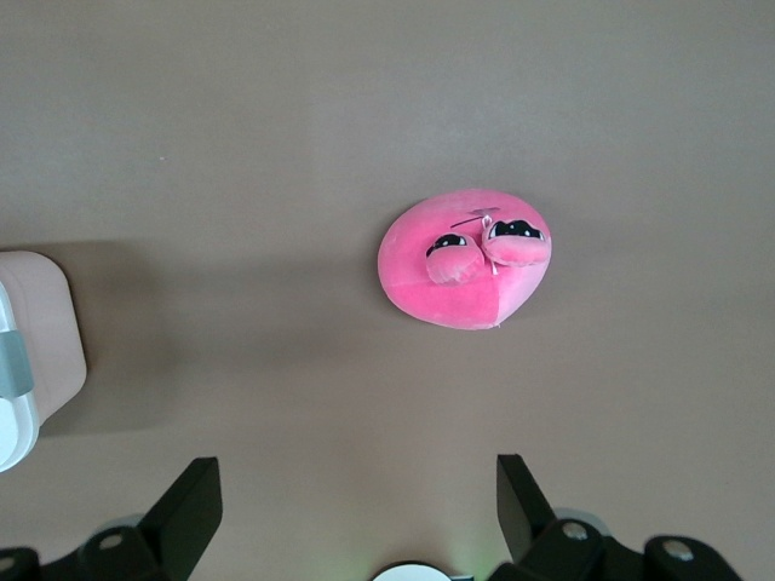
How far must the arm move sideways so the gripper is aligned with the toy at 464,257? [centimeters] 7.4 cm right
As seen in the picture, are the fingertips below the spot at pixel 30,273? yes
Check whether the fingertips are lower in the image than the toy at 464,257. yes
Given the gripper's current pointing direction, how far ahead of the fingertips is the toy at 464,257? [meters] 0.231 m
